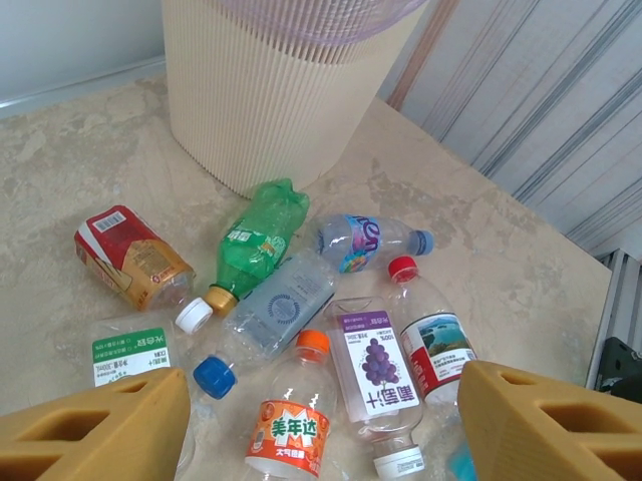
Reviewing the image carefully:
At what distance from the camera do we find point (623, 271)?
62.9 centimetres

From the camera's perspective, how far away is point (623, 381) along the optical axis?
44.6 cm

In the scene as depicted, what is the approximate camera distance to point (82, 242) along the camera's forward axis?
0.331m

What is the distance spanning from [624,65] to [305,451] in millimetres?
646

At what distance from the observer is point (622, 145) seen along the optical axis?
1.930 ft

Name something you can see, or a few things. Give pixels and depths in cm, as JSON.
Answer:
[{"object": "orange-capped bottle", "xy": [290, 426], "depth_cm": 28.7}]

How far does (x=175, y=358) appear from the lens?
0.312m

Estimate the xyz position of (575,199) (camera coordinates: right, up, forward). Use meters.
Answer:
(0.445, 0.066, 0.667)

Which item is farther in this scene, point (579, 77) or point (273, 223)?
point (579, 77)

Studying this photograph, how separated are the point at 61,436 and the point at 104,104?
0.531 meters

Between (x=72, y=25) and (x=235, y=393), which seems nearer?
(x=235, y=393)

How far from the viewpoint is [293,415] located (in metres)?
0.292

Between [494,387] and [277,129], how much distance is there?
34.3 cm

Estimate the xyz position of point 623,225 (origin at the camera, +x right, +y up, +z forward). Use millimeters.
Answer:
(508, 20, 642)

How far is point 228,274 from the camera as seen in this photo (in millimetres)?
371

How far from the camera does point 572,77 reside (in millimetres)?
583

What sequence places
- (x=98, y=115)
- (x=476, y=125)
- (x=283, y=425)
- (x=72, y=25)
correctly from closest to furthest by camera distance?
(x=283, y=425) → (x=98, y=115) → (x=72, y=25) → (x=476, y=125)

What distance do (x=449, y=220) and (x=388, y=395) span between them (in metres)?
0.310
